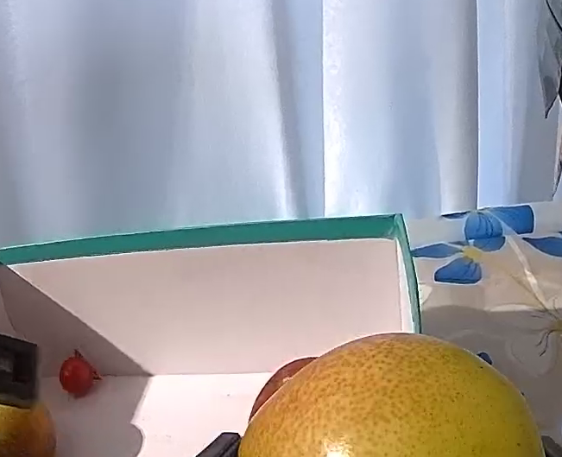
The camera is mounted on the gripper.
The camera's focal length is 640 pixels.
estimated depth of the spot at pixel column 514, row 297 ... 46.0 centimetres
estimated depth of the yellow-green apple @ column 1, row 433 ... 31.7 centimetres
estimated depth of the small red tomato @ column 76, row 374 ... 42.4 centimetres
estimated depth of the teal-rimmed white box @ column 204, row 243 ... 38.7 centimetres
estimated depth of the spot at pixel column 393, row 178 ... 60.2 centimetres
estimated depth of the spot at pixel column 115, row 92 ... 54.0 centimetres
